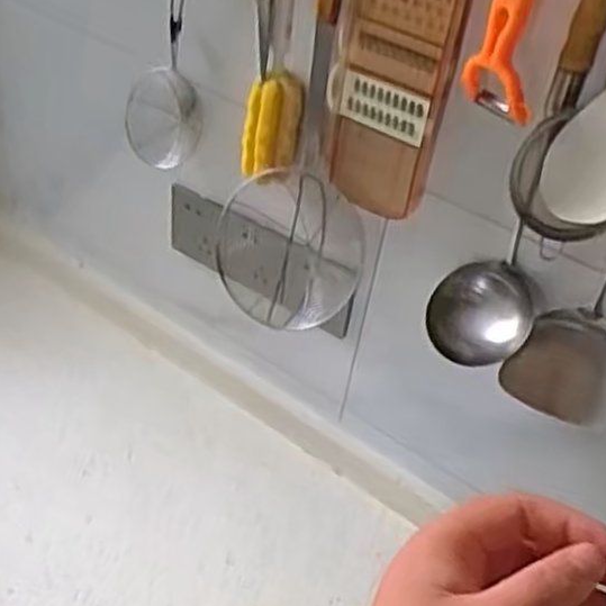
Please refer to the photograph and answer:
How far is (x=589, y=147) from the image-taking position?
62.8 cm

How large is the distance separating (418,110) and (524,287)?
0.18 metres

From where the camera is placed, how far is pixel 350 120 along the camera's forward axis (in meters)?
0.76

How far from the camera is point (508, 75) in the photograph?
62.8 centimetres

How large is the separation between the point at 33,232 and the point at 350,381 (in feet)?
1.84

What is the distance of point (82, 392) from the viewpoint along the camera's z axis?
1034 mm

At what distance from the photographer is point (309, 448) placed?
3.304 feet

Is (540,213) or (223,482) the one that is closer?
(540,213)

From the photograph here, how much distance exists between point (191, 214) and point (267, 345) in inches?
7.33

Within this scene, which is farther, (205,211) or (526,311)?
(205,211)

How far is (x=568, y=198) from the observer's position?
64.5 cm

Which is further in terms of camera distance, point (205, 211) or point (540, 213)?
point (205, 211)

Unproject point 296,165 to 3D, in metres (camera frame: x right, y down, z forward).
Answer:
(-0.008, -0.131, 0.826)

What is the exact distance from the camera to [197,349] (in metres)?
1.10

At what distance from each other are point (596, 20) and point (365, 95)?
0.656 feet

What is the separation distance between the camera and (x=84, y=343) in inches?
43.53

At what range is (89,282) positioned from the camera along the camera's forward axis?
3.774ft

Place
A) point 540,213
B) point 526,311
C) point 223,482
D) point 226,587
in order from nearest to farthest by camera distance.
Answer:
point 540,213 → point 526,311 → point 226,587 → point 223,482

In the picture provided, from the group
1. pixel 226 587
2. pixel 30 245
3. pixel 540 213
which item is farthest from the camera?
pixel 30 245

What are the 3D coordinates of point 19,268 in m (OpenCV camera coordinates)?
(-0.417, -0.049, 1.203)

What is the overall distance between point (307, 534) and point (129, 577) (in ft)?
0.66

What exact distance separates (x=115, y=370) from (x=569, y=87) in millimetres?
667

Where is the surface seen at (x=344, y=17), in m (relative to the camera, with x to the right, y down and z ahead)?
(0.033, -0.234, 0.717)
